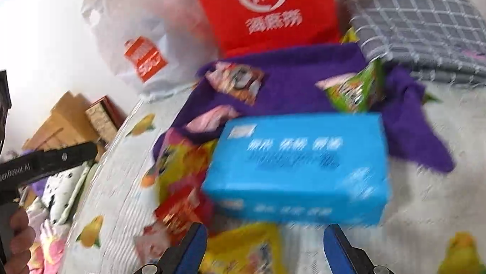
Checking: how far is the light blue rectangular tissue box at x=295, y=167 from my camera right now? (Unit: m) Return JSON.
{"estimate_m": 0.167}
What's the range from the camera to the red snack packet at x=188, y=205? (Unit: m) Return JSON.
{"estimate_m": 0.196}
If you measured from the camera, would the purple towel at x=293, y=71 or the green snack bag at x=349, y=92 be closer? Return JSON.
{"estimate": "green snack bag"}
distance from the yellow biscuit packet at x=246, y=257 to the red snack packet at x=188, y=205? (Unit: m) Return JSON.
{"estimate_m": 0.075}
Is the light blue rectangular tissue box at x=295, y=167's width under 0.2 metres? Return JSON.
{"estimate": true}
